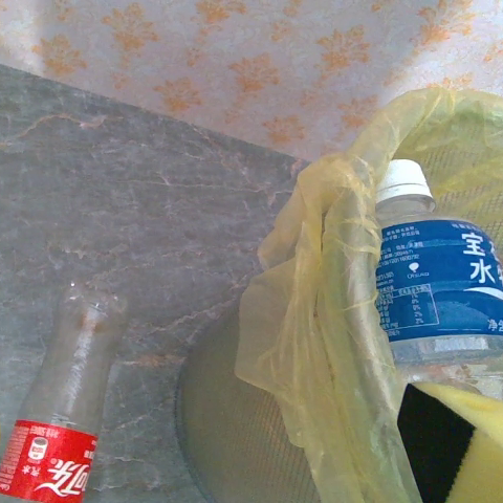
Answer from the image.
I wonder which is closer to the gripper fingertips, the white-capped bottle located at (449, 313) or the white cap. The white-capped bottle
